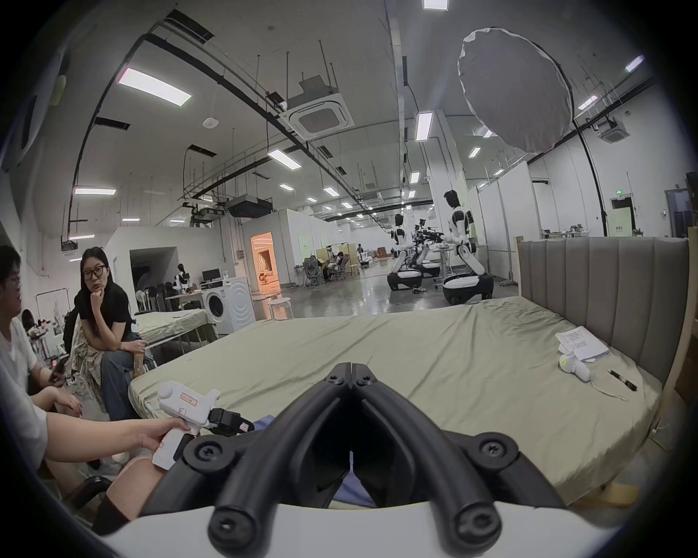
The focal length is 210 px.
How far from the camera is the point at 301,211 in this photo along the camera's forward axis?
8.966m

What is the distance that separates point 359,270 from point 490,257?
5.603m

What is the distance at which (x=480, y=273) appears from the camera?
248.1 cm

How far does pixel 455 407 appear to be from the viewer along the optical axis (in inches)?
15.51

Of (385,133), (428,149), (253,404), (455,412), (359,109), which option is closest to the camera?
(455,412)

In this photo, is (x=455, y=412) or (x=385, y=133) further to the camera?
(x=385, y=133)

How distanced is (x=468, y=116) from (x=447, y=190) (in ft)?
11.368

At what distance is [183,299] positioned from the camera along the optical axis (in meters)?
3.244

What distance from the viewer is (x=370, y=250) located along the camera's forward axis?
8.808 metres

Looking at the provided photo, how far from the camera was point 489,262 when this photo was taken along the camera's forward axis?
382.0 centimetres

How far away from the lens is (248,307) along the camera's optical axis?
3.146 meters

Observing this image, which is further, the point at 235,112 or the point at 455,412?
the point at 235,112

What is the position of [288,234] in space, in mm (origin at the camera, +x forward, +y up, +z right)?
(7808, 1768, -2388)

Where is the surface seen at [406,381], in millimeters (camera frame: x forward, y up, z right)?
(554, -306, 173)

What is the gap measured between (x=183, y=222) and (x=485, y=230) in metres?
10.098

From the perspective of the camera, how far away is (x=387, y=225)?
28.983ft

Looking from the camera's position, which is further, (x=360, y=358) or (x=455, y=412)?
(x=360, y=358)

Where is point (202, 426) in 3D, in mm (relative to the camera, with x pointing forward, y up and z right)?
(282, -303, -300)

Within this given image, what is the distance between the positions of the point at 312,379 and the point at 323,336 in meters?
0.412

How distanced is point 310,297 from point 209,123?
4.564m

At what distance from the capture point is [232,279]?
2867mm

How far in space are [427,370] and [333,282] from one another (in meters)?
7.157

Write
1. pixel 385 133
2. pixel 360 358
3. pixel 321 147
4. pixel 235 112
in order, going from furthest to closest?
pixel 321 147
pixel 385 133
pixel 235 112
pixel 360 358
